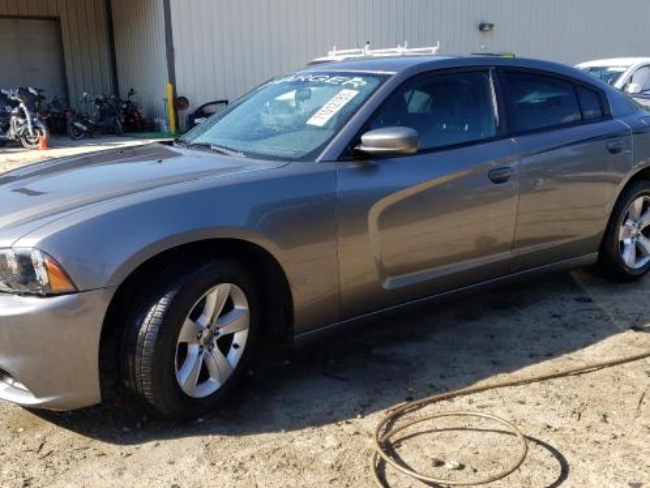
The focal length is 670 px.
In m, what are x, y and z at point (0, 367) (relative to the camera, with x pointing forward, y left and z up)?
(2.65, 1.29, -0.49)

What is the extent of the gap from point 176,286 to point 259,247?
1.43 feet

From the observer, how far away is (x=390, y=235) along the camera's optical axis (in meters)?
3.42

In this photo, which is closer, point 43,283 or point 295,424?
point 43,283

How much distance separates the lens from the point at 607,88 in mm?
4727

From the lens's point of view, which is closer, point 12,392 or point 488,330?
point 12,392

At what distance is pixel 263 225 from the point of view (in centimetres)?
301

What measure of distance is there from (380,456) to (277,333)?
82 cm

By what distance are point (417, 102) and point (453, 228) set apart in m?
0.72

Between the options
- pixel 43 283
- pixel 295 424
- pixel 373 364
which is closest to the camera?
pixel 43 283

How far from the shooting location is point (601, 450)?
2.85m

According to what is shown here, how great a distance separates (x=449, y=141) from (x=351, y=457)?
1.83 metres

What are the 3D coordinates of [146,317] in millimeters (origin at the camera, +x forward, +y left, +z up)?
(2760, 735, -304)

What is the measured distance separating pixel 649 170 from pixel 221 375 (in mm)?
3463

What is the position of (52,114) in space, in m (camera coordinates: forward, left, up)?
(16.43, 6.75, 3.22)

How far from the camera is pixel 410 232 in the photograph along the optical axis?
11.5 ft

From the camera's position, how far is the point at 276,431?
299 centimetres

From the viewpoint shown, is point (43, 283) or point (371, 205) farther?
point (371, 205)

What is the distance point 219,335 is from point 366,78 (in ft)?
5.44

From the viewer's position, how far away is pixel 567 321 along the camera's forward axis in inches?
168

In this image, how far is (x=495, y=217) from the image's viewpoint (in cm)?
386

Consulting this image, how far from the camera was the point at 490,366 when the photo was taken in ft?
11.9

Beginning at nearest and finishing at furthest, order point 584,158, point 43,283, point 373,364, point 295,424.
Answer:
point 43,283 → point 295,424 → point 373,364 → point 584,158
